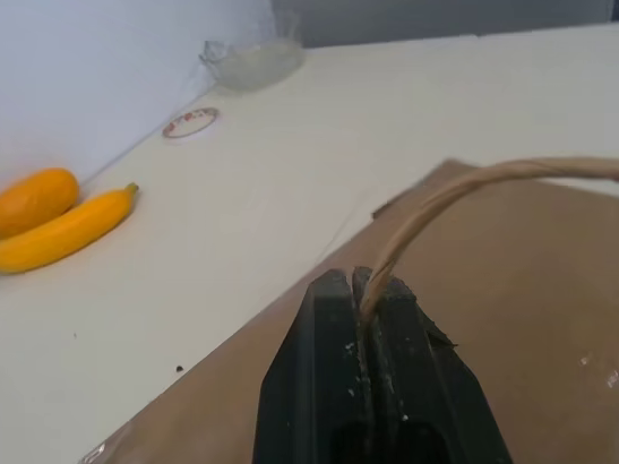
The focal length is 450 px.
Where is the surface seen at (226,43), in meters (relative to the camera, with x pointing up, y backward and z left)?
(0.321, -0.759, 0.140)

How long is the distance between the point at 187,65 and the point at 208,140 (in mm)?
194

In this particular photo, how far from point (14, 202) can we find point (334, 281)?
539mm

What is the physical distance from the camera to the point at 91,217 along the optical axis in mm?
464

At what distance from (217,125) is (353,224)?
1.118ft

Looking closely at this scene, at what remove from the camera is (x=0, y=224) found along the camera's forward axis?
496 millimetres

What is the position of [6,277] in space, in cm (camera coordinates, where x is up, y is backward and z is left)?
(-4.9, -47.3, 32.5)

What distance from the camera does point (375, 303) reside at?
7.4 centimetres

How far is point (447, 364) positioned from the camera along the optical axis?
0.213ft

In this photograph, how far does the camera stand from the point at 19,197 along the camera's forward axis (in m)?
0.503

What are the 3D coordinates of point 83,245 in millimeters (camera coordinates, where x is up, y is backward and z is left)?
(-14, -467, 238)

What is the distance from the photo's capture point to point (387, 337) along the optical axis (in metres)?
0.067

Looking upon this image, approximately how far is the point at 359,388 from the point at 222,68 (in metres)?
0.676

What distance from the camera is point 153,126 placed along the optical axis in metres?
0.676

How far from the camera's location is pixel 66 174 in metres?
0.542

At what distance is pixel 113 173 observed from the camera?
59.6 cm
